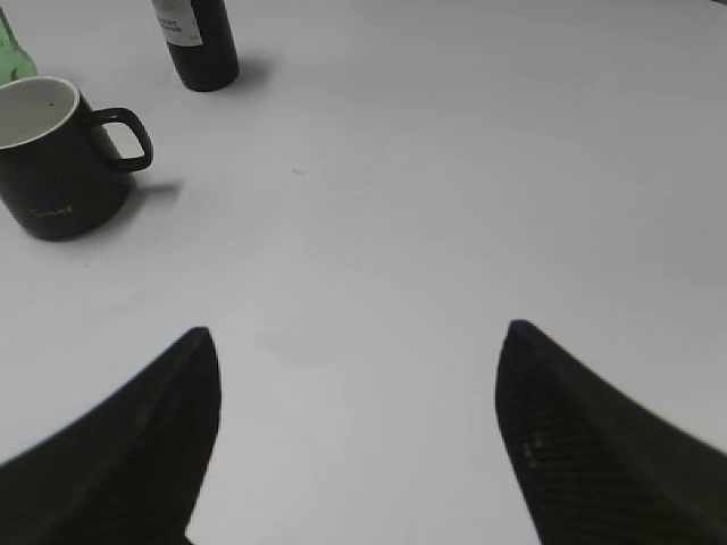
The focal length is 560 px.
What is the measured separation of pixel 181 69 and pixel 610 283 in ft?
1.354

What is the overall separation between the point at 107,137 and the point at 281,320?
0.195m

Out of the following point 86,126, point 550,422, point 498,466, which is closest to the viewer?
point 550,422

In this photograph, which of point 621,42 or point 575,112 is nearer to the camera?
point 575,112

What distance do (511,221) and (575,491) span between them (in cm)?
34.2

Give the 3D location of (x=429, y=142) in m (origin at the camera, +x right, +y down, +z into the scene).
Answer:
(0.054, -0.093, 0.473)

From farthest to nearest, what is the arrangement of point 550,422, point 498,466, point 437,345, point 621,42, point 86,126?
point 621,42
point 86,126
point 437,345
point 498,466
point 550,422

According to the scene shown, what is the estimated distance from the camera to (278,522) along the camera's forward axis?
0.965 feet

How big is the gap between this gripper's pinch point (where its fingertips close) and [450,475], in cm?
21.3

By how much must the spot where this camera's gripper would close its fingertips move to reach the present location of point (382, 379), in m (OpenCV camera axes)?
(0.011, 0.053, 0.219)

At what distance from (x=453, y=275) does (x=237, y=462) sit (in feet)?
0.597

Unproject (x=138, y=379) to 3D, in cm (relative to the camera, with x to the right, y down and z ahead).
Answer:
(-3.8, 2.1, 9.4)

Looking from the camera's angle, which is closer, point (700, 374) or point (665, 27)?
point (700, 374)

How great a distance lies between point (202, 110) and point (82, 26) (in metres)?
0.226

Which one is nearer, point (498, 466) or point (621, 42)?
point (498, 466)

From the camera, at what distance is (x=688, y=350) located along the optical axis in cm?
34.3

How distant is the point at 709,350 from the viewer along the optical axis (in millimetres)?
342

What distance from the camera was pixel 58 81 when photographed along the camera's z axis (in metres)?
0.407

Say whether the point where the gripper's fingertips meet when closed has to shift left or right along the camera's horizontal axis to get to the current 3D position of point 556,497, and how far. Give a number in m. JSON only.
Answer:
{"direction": "right", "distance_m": 0.033}

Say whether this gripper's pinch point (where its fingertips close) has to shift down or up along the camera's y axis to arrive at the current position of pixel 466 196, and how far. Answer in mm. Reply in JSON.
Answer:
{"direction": "up", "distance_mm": 68}

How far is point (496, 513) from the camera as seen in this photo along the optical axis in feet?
0.957

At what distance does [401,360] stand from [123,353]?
17.9cm

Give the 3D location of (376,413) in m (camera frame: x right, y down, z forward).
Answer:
(0.006, 0.095, 0.328)

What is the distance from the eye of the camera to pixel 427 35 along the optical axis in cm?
57.4

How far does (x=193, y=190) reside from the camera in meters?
0.452

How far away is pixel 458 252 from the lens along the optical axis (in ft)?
1.307

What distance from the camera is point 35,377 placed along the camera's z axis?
1.162ft
